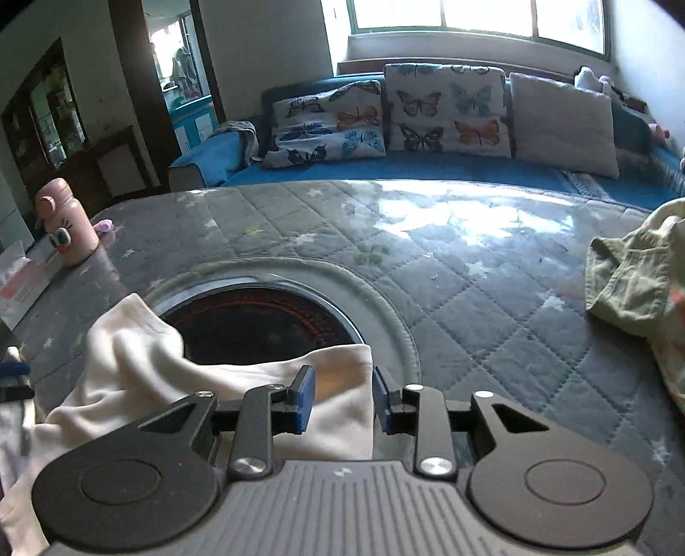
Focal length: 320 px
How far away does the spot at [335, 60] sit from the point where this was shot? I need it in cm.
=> About 152.8 centimetres.
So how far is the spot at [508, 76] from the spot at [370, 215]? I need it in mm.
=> About 1658 millimetres.
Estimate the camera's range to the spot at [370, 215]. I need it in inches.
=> About 13.8 inches.
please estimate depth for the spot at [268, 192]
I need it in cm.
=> About 44.0 centimetres.
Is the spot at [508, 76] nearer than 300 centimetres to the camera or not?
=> Yep.
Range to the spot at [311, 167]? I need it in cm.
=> About 136.8 centimetres.
